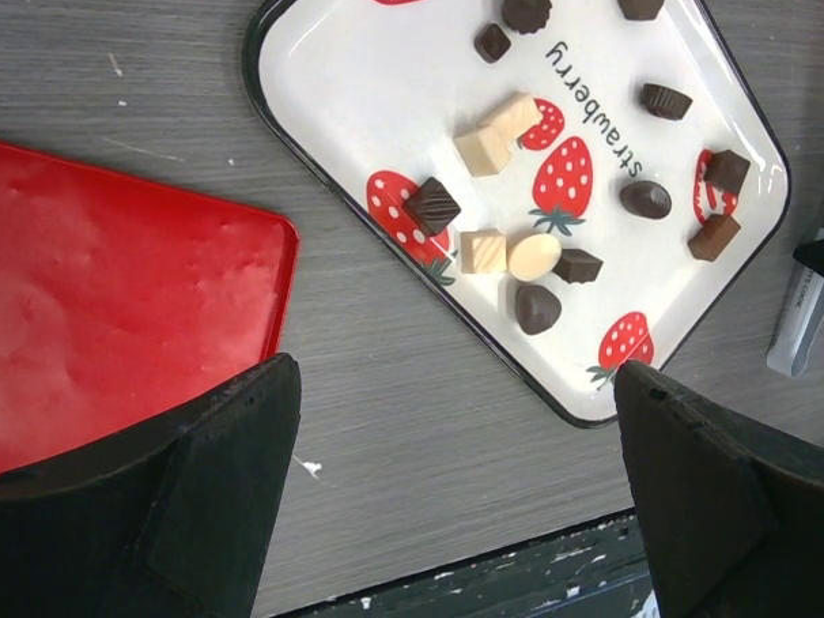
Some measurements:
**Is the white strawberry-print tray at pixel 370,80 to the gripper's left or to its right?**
left

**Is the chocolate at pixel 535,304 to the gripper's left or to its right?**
right

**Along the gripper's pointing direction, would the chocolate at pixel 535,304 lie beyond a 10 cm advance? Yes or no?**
Yes

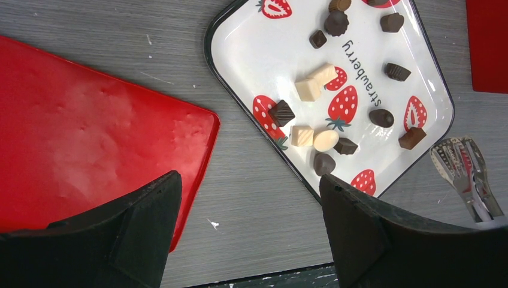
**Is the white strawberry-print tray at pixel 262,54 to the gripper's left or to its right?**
right

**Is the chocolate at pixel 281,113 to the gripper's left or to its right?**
right

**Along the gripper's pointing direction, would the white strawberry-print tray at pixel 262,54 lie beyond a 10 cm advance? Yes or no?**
Yes

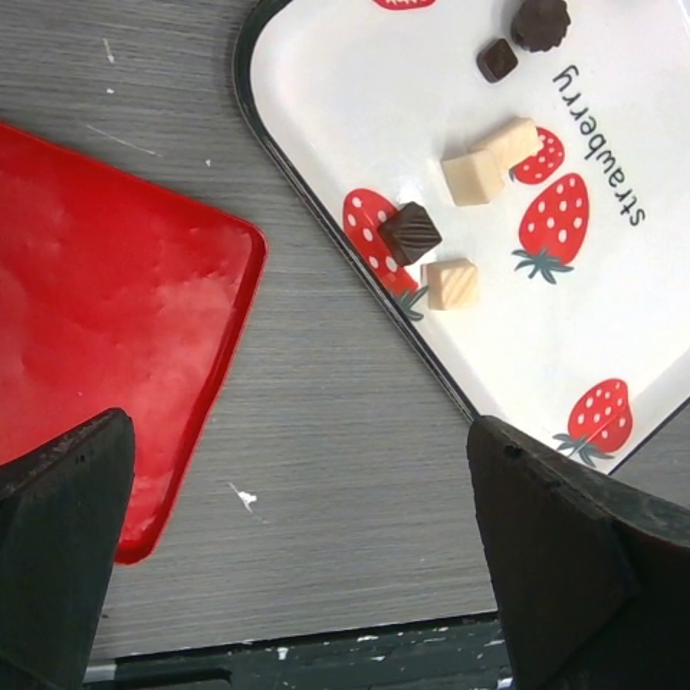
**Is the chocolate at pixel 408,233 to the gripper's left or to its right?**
right

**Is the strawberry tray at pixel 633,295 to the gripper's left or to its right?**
right

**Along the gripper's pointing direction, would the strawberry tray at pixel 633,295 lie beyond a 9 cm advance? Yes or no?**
Yes

